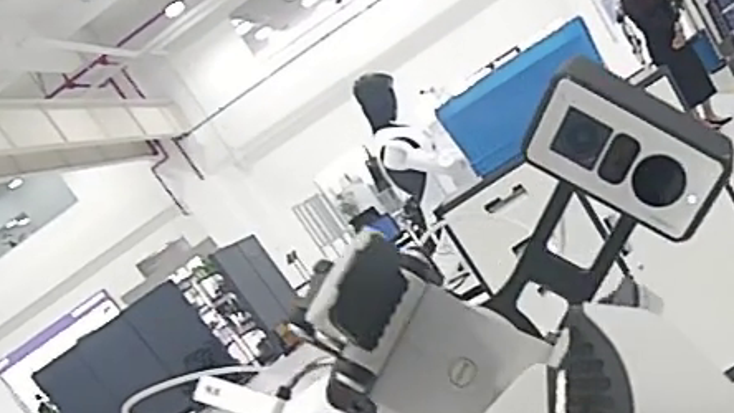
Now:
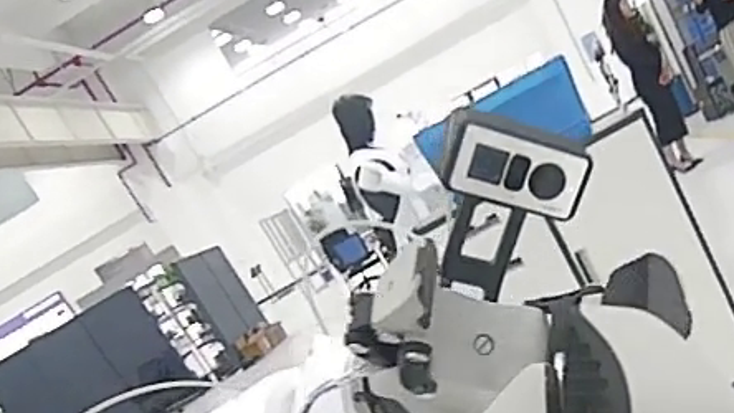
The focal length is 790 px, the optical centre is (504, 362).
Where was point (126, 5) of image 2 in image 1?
[147, 1]
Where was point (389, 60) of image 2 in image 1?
[409, 36]
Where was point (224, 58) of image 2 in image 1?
[246, 47]
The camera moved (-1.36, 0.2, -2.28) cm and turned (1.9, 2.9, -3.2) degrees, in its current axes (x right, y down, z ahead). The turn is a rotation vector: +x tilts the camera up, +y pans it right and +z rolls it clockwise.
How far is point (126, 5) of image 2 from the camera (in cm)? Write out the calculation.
In image 1: (147, 1)
Lens distortion: too large to triangulate
Estimated depth ≈ 603.0 cm
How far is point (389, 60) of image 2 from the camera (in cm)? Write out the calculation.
In image 1: (409, 36)
Lens distortion: small
Without the rotation = (409, 36) rotated by (-1.9, -2.9, 3.2) degrees = (387, 58)
Shift in x = 387 - 389 = -2 px, too small to triangulate
Estimated depth ≈ 622.7 cm
